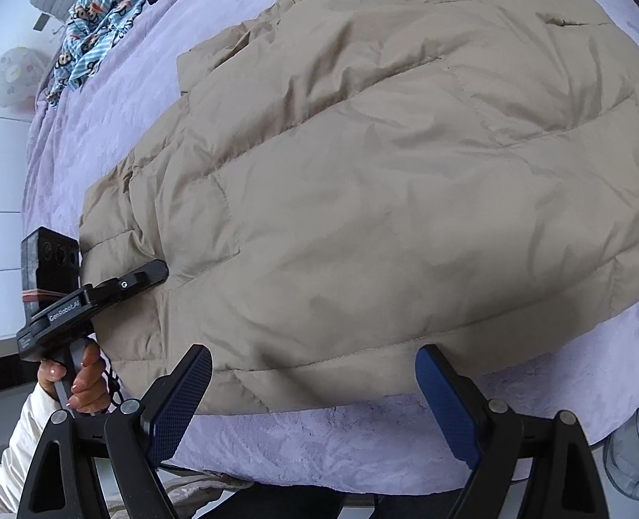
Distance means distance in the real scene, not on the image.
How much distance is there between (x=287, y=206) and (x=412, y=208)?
61 millimetres

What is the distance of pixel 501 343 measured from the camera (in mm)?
102

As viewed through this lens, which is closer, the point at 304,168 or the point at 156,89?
the point at 304,168

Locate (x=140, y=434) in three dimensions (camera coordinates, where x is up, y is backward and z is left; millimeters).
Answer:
(-50, -57, 52)

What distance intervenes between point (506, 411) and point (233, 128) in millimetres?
186

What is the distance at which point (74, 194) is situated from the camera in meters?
0.380

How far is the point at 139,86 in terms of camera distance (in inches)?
12.14

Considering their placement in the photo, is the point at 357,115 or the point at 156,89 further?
the point at 156,89

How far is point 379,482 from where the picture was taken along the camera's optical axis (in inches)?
6.47

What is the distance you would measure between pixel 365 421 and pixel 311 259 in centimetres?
11.8

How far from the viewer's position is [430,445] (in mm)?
149

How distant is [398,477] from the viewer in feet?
0.525

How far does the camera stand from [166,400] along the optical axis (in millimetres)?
72

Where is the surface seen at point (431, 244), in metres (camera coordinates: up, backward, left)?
(0.006, -0.108, -0.046)

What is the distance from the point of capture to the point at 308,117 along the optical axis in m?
0.140

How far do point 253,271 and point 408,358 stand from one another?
89 mm

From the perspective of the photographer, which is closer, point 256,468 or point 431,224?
point 431,224
